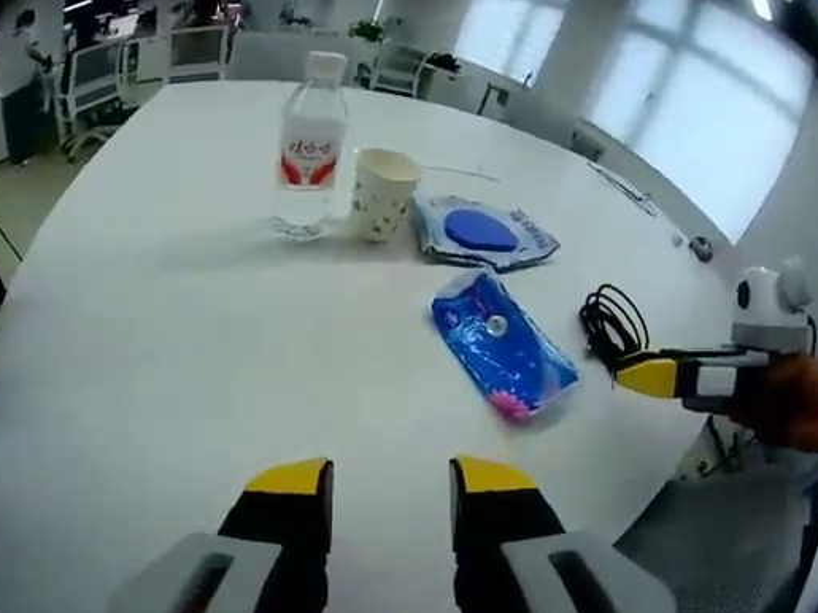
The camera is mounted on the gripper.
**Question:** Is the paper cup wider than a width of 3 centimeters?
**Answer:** yes

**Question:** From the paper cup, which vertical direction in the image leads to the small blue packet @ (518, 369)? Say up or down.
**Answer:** down

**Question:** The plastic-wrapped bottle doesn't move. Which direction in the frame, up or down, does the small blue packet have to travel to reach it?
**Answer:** up

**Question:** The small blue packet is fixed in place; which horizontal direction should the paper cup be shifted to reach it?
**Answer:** right

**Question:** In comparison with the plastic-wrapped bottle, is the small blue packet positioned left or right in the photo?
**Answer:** right

